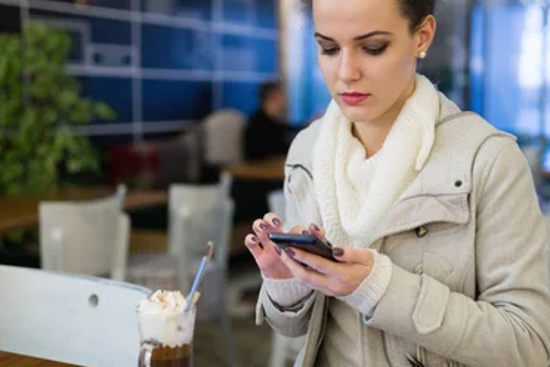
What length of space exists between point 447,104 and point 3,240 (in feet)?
13.3

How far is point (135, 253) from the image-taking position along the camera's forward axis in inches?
180

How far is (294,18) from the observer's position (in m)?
8.74

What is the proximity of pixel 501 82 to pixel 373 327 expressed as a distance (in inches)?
271

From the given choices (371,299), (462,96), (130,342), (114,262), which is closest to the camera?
(371,299)

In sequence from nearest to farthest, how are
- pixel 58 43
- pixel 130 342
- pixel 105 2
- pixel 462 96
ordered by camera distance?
pixel 130 342
pixel 58 43
pixel 105 2
pixel 462 96

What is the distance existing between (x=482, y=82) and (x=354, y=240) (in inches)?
269

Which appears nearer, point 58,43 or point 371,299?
point 371,299

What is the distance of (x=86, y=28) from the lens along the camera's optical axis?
6.08 m

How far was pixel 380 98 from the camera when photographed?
1.45m

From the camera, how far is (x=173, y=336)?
123cm

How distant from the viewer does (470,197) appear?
1.39 metres

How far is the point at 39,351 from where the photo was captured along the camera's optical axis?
1852 mm

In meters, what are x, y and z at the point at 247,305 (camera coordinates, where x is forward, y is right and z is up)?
(5.30, -0.17, -0.78)

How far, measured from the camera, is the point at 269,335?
4.58m

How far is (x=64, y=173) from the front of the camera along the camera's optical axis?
5.71 metres

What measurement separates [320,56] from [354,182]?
244 millimetres

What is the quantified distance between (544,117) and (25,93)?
477 centimetres

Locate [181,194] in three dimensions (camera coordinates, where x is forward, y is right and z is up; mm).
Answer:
(3940, -443, -53)

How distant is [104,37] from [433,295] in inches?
210

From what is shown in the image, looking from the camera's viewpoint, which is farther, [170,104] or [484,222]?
[170,104]

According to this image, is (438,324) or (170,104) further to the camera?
(170,104)

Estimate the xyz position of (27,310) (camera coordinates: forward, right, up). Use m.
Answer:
(1.87, -0.55, -0.28)
